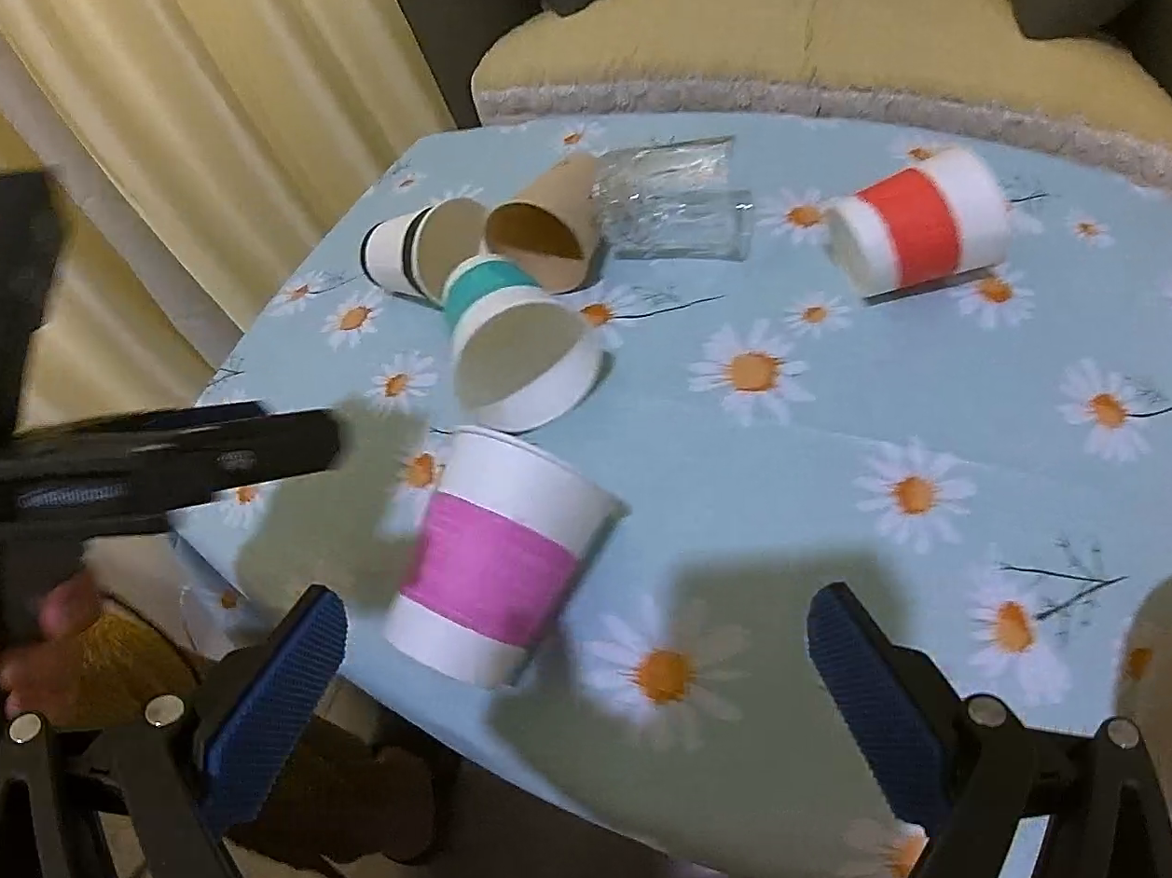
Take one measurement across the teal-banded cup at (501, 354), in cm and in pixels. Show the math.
Real size ≈ 7.1 cm
Edges: (460, 405), (550, 295)
Apparent size = √((550 - 460)² + (405 - 295)²) = 142 px
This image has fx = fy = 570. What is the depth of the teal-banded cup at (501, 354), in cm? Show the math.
Depth = focal length × real size / apparent size = 570 × 7.1 / 142 = 28.5 cm
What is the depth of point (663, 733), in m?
0.202
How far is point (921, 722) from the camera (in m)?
0.065
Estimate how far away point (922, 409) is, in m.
0.240
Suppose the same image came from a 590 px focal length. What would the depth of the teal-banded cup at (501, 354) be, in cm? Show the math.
Depth = focal length × real size / apparent size = 590 × 7.1 / 142 = 29.5 cm
